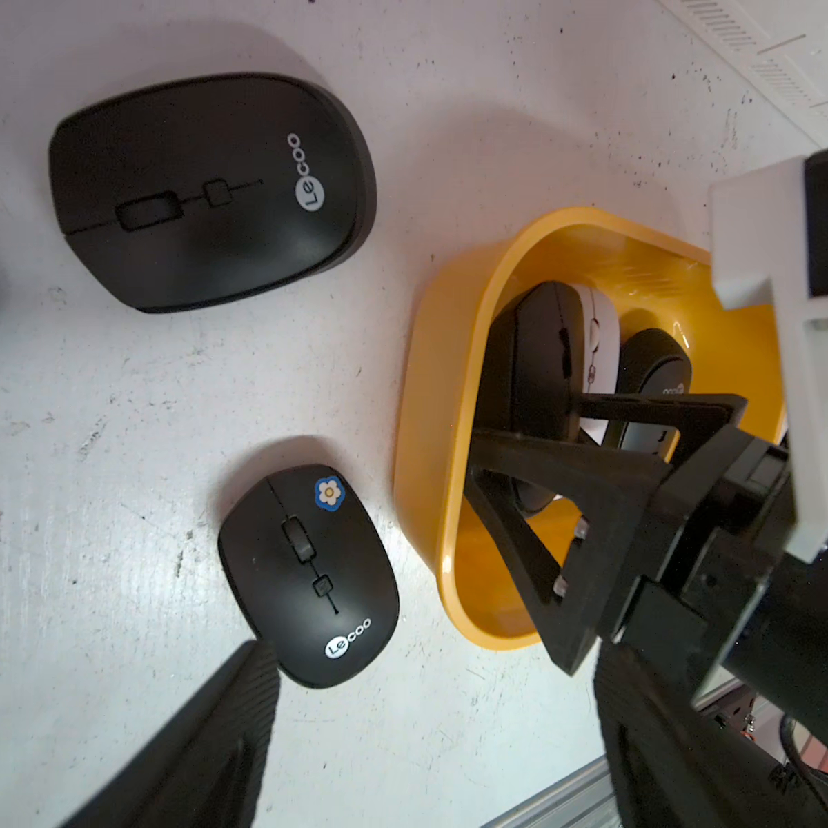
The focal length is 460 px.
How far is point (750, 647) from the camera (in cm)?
13.2
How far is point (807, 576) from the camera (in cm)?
12.6
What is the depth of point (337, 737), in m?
0.235
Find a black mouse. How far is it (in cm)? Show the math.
Location: (212, 179)
Edges: (59, 223), (369, 154)
Size in pixels = √((369 − 59)² + (223 − 154)²) = 318 px
Real size ≈ 9.4 cm
Depth = focal length × real size / size in pixels = 460 × 9.4 / 318 = 13.6 cm
